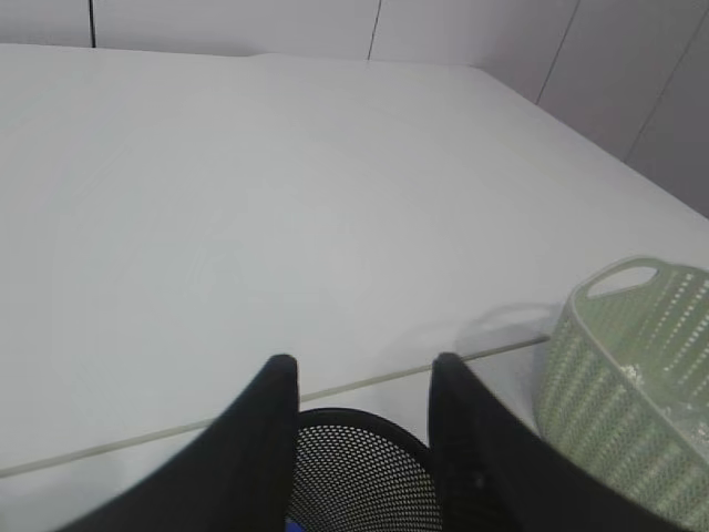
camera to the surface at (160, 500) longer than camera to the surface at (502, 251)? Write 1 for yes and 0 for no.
0
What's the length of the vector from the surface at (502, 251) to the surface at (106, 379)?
About 13.9 inches.
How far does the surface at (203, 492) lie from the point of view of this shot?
About 2.7 inches.
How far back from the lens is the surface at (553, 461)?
About 3.0 inches.
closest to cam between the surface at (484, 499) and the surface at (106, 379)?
The surface at (484, 499).
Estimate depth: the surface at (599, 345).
About 11.1 inches.
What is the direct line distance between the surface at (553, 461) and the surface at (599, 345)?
About 8.9 inches.
